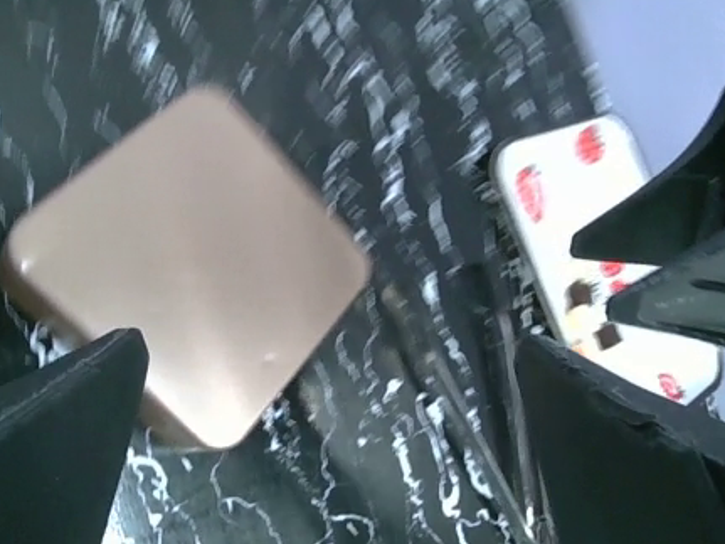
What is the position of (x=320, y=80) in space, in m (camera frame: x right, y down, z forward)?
(-0.038, -0.173, 0.590)

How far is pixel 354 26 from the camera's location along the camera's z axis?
2.064 ft

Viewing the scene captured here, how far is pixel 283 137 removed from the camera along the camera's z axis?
551mm

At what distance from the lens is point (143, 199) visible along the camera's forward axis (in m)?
0.40

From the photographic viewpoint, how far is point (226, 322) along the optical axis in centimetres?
40.9

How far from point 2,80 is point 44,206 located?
132 mm

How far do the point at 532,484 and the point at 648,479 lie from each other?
559 mm

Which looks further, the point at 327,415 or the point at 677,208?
the point at 327,415

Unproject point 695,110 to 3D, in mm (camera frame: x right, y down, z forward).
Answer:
(405, -197, 806)

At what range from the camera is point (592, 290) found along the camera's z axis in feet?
2.38

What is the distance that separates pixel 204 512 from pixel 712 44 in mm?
754

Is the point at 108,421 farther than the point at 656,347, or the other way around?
the point at 656,347

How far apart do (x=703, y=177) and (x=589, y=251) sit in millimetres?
69

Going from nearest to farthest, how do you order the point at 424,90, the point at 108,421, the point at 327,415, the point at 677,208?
the point at 108,421 < the point at 677,208 < the point at 327,415 < the point at 424,90

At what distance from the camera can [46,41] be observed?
1.495ft

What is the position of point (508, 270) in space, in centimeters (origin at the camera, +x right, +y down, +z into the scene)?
(14.6, -0.2, 66.4)

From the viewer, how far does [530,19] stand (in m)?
0.80

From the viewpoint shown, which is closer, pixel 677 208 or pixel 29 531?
pixel 29 531

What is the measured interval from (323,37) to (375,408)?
0.34 metres

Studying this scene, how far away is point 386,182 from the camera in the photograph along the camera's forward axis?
60.3cm

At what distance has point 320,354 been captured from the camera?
1.706 ft

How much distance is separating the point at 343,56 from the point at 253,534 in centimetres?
42.0

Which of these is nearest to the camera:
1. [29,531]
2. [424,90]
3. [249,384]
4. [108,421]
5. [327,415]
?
[29,531]
